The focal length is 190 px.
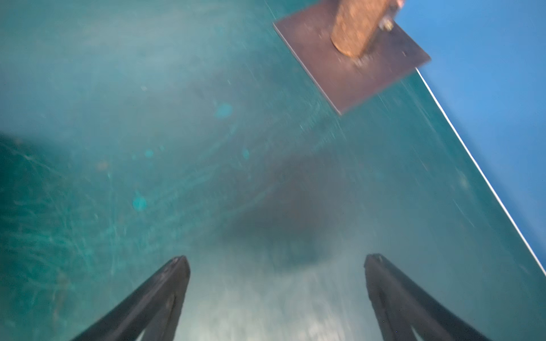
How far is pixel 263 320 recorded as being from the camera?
0.516 feet

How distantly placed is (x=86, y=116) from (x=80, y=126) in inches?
0.48

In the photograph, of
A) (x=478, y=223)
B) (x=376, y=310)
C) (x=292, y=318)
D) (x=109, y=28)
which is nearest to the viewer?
(x=376, y=310)

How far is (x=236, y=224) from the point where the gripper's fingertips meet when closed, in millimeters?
91

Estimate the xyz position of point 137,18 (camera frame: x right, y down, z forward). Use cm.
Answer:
(-18.0, -17.6, 25.3)

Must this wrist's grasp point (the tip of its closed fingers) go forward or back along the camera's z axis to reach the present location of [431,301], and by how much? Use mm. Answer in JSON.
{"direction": "back", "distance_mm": 30}

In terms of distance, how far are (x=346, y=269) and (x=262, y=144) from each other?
13.6 cm

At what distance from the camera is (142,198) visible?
18.3 centimetres

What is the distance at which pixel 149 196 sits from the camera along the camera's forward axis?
18.4 centimetres

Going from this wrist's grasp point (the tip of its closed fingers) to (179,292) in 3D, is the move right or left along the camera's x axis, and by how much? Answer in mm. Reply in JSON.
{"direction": "left", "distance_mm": 44}

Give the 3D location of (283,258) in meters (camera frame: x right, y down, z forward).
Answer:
(0.009, 0.081, 0.172)

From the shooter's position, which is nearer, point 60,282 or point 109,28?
point 60,282

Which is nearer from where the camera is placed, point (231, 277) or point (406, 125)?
point (231, 277)

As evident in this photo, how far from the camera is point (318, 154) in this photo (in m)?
0.204

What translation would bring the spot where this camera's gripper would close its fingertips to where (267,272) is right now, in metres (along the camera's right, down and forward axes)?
(-0.005, 0.041, 0.073)

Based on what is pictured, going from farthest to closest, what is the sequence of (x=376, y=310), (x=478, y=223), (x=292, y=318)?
(x=478, y=223), (x=292, y=318), (x=376, y=310)

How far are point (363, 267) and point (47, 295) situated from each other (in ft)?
0.876

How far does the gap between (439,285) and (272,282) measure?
149mm

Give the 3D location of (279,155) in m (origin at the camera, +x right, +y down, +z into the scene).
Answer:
(0.007, -0.007, 0.202)

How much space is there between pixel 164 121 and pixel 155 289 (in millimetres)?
178

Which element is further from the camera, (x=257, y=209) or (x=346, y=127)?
(x=346, y=127)

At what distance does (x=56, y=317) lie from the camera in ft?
0.499

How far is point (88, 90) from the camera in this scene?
0.711 feet

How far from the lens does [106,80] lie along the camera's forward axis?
22.2cm

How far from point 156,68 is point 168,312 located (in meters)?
0.241

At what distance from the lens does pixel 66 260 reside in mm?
165

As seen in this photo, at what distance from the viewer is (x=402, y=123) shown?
220mm
